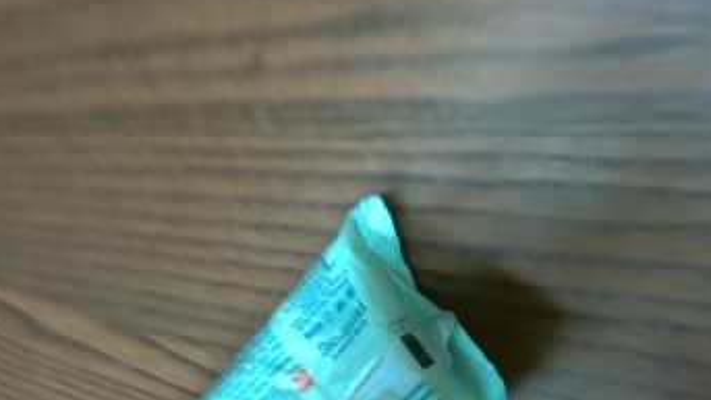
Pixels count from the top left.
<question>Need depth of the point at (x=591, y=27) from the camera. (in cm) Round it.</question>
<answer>18 cm.</answer>
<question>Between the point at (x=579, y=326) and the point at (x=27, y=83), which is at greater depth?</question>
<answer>The point at (x=27, y=83).</answer>
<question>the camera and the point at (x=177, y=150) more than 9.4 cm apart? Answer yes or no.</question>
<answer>Yes.</answer>
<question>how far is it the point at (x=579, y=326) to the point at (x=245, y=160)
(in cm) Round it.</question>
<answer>11 cm.</answer>
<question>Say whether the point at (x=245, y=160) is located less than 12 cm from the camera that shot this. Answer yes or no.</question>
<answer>No.</answer>
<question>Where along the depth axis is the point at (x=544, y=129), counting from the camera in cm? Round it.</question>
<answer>18 cm.</answer>
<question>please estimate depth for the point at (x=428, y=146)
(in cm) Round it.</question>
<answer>20 cm.</answer>
